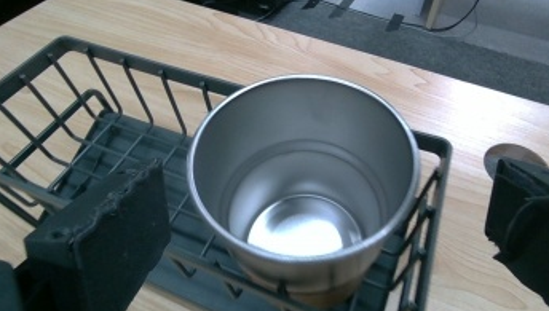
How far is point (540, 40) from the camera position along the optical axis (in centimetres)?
134.8

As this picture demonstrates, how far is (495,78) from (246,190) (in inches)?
54.84

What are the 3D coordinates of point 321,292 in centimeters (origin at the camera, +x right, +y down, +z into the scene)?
(1.7, 5.0, 12.7)

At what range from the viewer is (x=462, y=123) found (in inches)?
11.30

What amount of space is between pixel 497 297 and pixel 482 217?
0.178 ft

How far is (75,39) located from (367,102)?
183 mm

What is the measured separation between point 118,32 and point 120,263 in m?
0.391

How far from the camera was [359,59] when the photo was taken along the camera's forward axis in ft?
1.134

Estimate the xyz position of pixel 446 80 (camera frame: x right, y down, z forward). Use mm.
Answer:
(165, -72, 320)

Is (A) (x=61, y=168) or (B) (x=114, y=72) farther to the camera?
(B) (x=114, y=72)

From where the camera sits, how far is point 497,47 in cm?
134.2

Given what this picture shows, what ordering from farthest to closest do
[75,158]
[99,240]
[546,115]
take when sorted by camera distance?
[546,115], [75,158], [99,240]

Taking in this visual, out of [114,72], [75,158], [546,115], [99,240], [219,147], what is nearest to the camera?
[99,240]

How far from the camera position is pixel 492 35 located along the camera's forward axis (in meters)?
1.384

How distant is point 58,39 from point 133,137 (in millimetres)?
74

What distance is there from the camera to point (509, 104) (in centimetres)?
29.6

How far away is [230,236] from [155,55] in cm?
31.9

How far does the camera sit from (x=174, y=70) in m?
0.194

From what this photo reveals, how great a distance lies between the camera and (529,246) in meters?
0.072

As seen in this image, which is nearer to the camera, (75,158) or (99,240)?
(99,240)

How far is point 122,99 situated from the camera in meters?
0.335

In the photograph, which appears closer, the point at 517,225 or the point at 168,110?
the point at 517,225

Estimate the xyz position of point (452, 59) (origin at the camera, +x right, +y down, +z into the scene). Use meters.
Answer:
(0.701, -0.377, 1.311)
